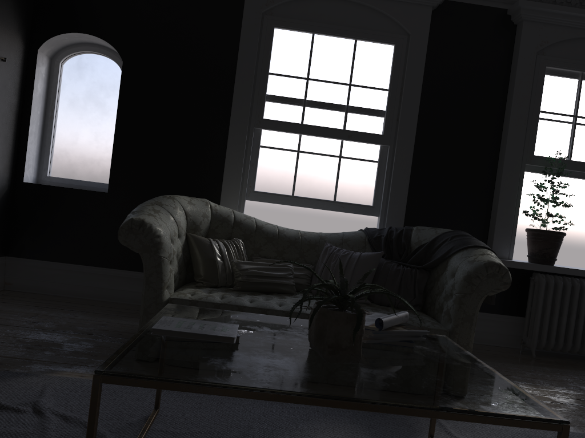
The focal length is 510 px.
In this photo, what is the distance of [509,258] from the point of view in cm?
517

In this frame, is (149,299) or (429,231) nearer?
(149,299)

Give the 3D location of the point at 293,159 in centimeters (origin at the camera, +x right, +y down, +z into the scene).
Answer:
(1, -70, 511)

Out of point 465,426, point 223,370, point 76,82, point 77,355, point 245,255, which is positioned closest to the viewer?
point 223,370

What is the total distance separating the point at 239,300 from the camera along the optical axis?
11.7ft

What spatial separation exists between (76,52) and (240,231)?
2737 millimetres

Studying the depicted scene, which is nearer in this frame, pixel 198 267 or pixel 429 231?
pixel 198 267

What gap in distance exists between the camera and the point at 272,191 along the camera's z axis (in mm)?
5111

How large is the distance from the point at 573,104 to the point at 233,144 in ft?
11.4

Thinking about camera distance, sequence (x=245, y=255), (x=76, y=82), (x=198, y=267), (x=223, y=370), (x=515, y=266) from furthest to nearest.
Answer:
(x=76, y=82)
(x=515, y=266)
(x=245, y=255)
(x=198, y=267)
(x=223, y=370)

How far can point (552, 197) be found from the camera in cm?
512

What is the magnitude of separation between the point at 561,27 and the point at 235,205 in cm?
372

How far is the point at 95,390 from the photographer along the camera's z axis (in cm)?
148

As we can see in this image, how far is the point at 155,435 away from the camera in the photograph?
232cm

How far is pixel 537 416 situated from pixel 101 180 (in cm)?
486

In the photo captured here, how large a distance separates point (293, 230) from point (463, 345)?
179 cm

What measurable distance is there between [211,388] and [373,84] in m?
4.19

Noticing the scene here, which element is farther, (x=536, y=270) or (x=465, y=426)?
(x=536, y=270)

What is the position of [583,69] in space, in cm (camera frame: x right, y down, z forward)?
(295, -162, 514)

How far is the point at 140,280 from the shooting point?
508cm

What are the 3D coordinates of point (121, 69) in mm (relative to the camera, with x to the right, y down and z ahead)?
(-1796, -1674, 5316)

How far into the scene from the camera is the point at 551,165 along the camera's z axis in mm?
5029

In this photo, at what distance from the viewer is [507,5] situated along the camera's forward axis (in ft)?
17.0
